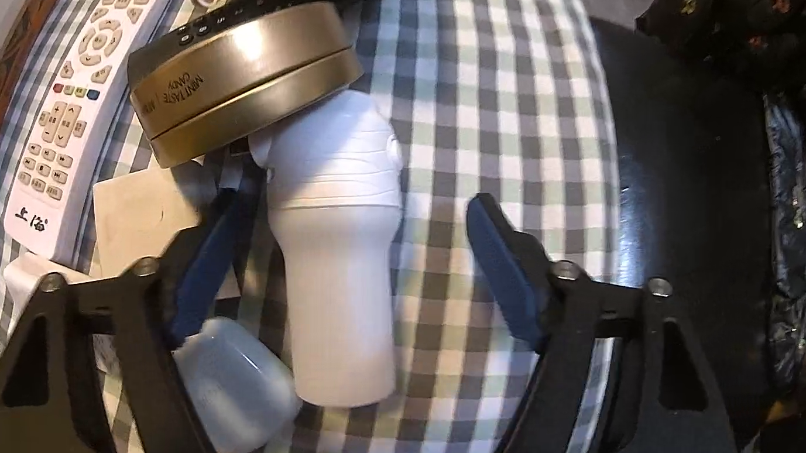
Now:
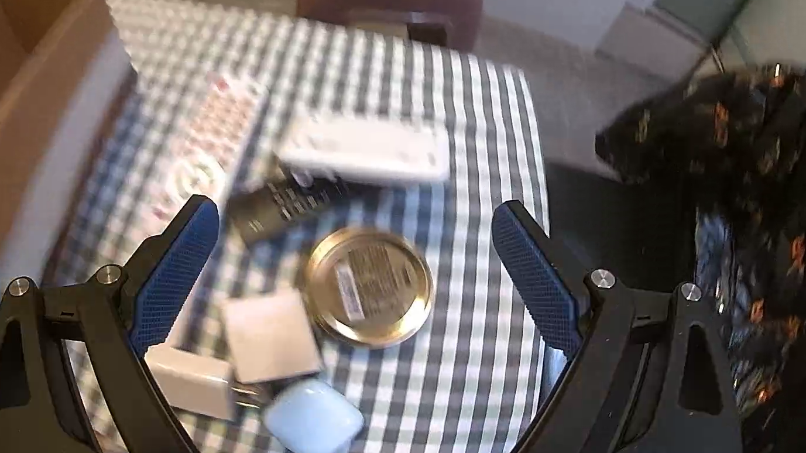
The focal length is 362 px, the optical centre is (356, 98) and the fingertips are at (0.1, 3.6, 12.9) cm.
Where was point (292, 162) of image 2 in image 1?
out of view
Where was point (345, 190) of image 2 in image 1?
[271, 3]
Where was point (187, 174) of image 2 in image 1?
[93, 36]
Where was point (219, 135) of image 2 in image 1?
out of view
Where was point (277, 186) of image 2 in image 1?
[189, 27]
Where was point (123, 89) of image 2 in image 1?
out of view
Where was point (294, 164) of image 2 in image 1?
out of view
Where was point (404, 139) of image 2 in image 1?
out of view
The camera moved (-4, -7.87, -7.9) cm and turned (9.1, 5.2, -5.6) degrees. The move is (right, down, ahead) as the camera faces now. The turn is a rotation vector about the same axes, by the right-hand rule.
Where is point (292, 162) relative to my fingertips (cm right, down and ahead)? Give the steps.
In image 1: out of view, so can't triangulate
Depth ~ 22.1 cm
Right of the camera = (x - centre x) * depth / focal length = (292 - 356) * 22.1 / 362 = -3.9 cm
Down from the camera = (y - centre y) * depth / focal length = (162 - 98) * 22.1 / 362 = 3.9 cm
From the fingertips = (right, down, depth) - fingertips = (-3.9, 3.9, 22.1) - (0.1, 3.6, 12.9) = (-4.0, 0.3, 9.2) cm
Between the fingers? no
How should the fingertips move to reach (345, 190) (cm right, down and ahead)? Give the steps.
In image 1: (271, 3)
Lens distortion: small
With the camera's turn undone = (271, 3) rotated by (-9.1, -5.2, 5.6) degrees = (246, 52)
Parallax in y = 52 - 190 = -138 px
Pixels from centre = 52 - 98 = -46 px
Depth = (focal length * move down - pixels from centre * move ahead) / parallax = (362 * (-7.87) - (-46) * (-7.9)) / (-138) = (-2848.94 - 363.4) / (-138) = -3212.34 / (-138) = 23.3 cm
Right of the camera ~ -0.7 cm
Down from the camera ~ 6.1 cm
From the fingertips = (right, down, depth) - fingertips = (-0.7, 6.1, 23.3) - (0.1, 3.6, 12.9) = (-0.8, 2.5, 10.4) cm
Between the fingers? no
